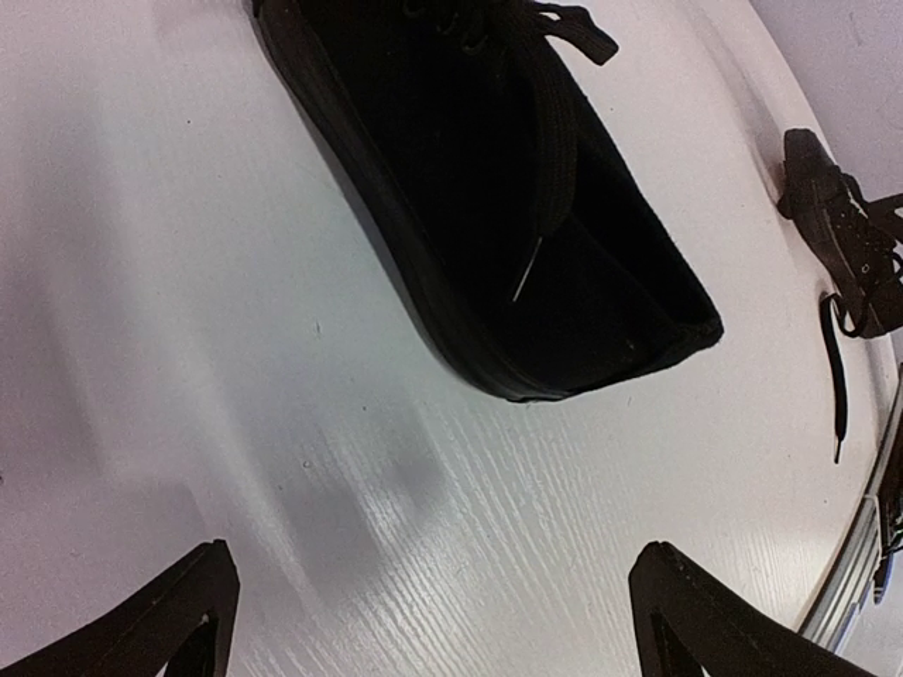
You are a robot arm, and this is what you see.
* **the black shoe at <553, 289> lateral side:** right
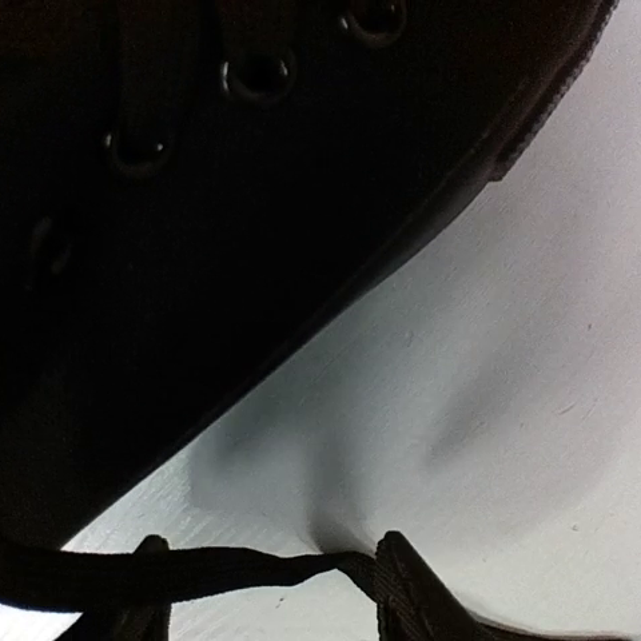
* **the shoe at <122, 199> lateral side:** left
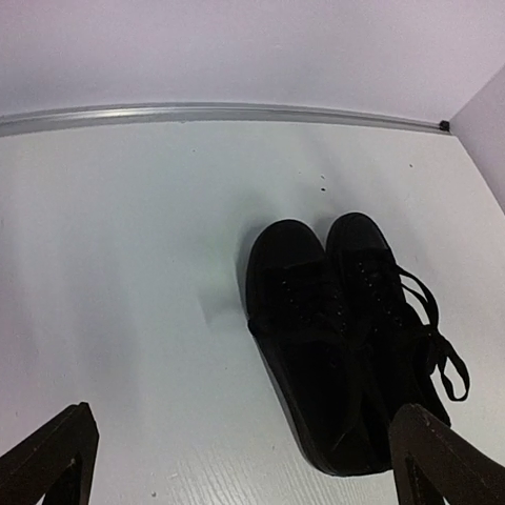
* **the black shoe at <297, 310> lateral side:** right
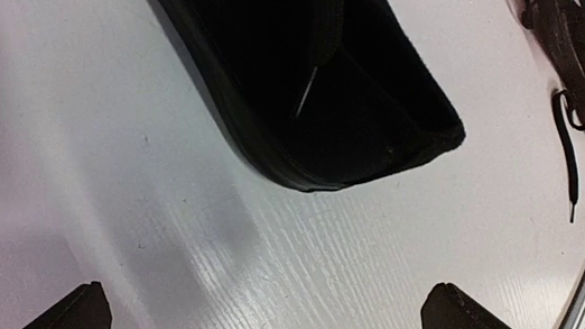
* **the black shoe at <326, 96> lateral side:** right
